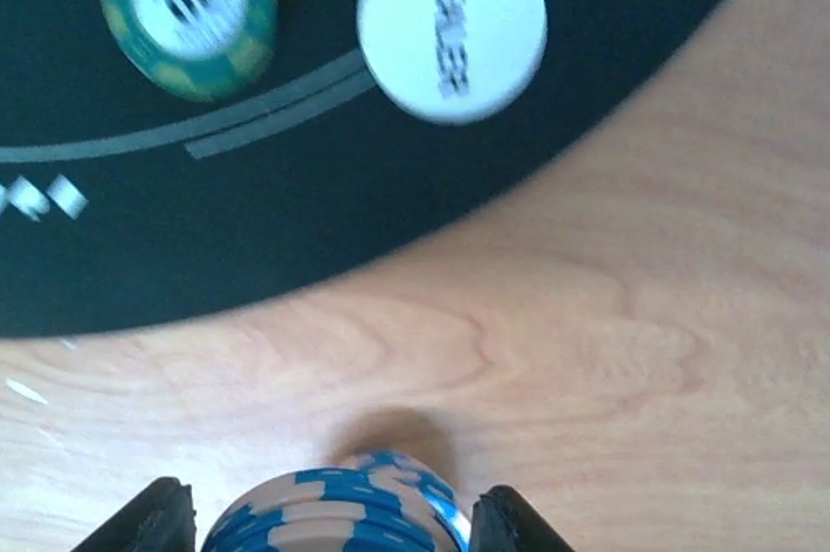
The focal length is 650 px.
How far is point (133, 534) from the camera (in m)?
0.067
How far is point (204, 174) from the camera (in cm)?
17.3
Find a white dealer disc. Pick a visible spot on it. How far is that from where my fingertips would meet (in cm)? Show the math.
Where the fingertips would meet: pixel (337, 521), depth ≈ 9.5 cm
White dealer disc: pixel (452, 4), depth ≈ 16.2 cm
Forward = object depth − fingertip depth = 16.2 − 9.5 = 6.7 cm
Right of the fingertips ≈ 3.0 cm
Down from the fingertips ≈ -10.6 cm
Distance = √(forward² + right² + down²) = √(6.7² + 3.0² + (-10.6)²) = 12.9 cm
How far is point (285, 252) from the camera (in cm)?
17.7
